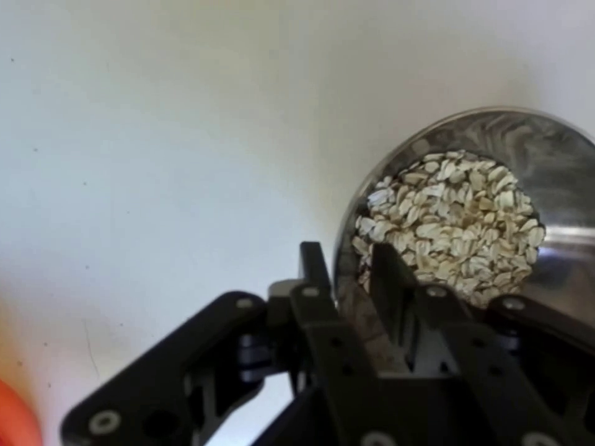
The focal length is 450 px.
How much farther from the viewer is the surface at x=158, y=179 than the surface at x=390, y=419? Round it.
0.13 meters
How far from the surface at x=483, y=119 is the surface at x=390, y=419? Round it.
0.13 meters
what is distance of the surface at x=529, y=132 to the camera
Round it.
0.17 meters
